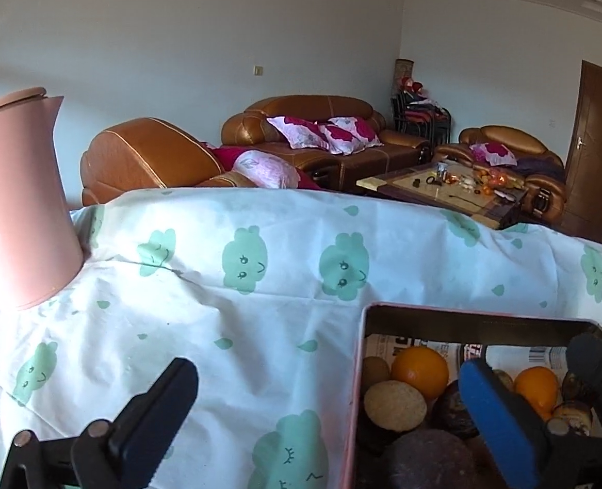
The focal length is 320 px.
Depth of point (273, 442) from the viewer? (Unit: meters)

0.150 meters.

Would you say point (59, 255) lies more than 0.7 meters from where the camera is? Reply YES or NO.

NO.

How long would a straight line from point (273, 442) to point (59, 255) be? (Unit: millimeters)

296 millimeters.

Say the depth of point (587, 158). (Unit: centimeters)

266.2 centimeters.

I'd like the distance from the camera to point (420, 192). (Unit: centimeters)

156.5 centimeters.

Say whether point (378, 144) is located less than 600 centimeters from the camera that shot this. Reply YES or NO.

YES.

